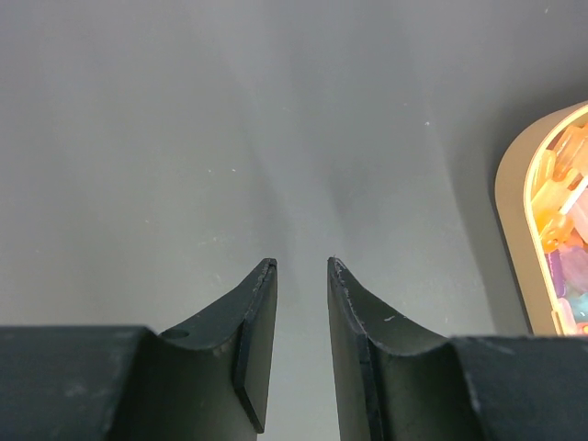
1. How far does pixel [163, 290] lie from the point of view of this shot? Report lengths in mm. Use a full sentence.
From the lens, pixel [163, 290] is about 231 millimeters away.
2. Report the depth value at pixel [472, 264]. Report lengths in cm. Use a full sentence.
Relative to the camera, pixel [472, 264] sits at a depth of 20.1 centimeters.
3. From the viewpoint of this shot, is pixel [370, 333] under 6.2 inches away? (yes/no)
Yes
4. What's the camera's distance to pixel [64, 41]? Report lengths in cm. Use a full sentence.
Pixel [64, 41] lies at roughly 21.1 centimeters from the camera.
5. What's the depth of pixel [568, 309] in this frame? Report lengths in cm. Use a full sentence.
The range from the camera to pixel [568, 309] is 18.1 centimeters.
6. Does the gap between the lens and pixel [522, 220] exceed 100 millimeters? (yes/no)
Yes
